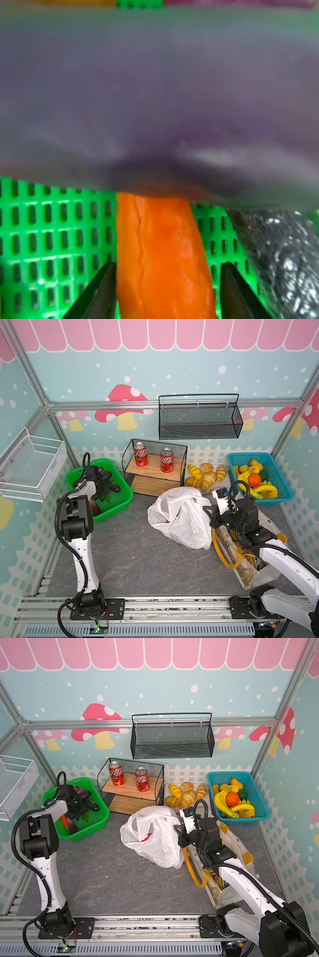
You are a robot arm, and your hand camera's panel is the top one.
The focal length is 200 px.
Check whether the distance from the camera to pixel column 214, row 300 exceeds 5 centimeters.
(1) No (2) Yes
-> 2
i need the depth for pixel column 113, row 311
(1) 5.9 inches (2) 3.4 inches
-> 2
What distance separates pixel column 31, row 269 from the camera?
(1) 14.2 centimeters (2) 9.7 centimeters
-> 2
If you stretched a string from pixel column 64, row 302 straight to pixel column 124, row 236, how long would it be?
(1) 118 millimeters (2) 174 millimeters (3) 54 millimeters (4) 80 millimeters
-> 3
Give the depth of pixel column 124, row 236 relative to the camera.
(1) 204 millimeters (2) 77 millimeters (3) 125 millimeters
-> 2
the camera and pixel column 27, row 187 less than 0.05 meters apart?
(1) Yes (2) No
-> 2
